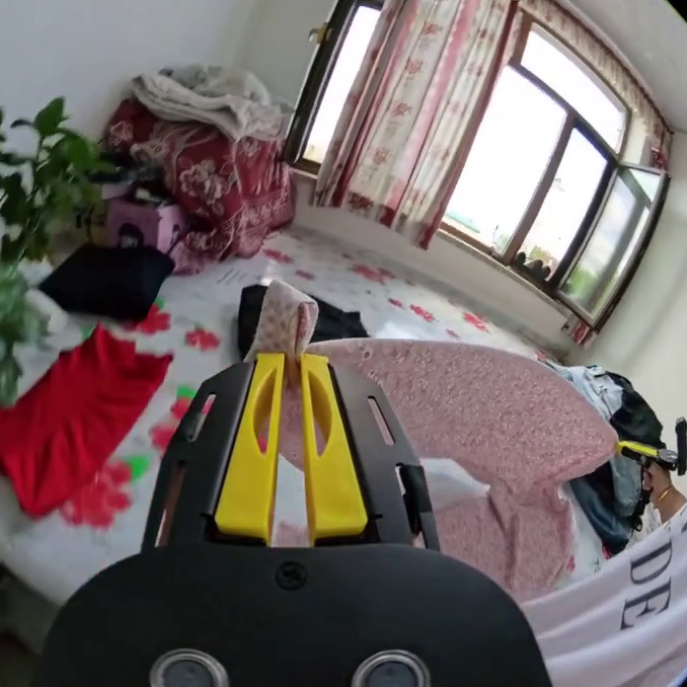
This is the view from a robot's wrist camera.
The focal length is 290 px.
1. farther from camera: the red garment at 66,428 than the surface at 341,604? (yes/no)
yes
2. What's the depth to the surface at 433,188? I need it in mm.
1601 millimetres.
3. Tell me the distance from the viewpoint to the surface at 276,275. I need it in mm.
1096 millimetres.
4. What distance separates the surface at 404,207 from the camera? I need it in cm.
About 167.2 centimetres from the camera.
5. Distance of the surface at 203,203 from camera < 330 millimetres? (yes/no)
no
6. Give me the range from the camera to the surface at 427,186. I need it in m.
The depth is 1.601 metres.
